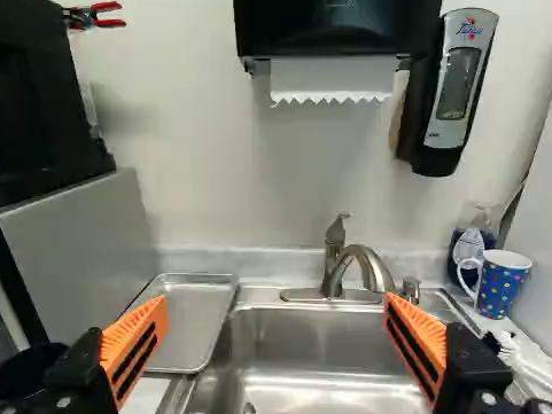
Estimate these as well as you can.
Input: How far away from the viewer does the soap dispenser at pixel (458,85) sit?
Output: 54.6 cm
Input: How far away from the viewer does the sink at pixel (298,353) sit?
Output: 66.5 cm
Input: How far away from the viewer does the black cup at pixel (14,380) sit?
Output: 30.3 cm
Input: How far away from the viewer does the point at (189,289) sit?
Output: 72.6 cm
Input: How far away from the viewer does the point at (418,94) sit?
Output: 59.2 cm
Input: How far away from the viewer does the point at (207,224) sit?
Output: 76.1 cm
